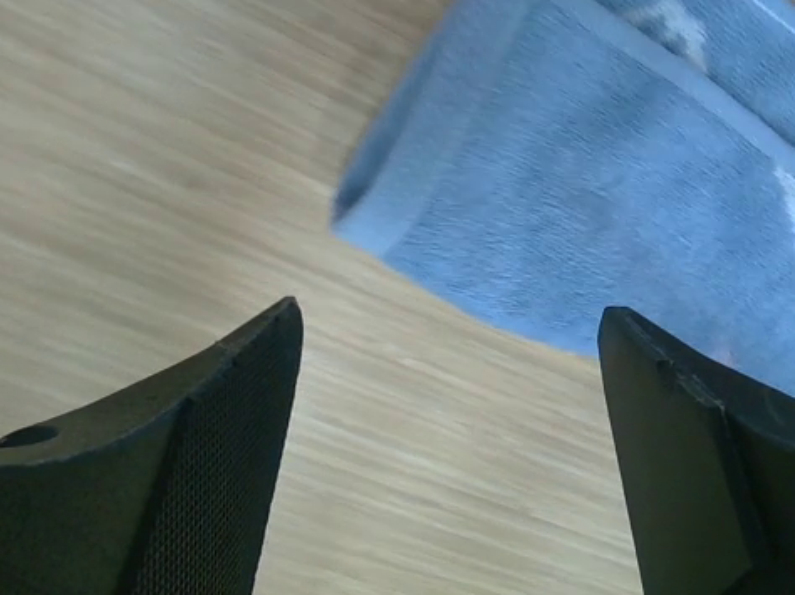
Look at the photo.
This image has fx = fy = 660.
(1) Work out how far the gripper fingertips are from the blue towel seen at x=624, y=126. Answer in m.
Solution: 0.092 meters
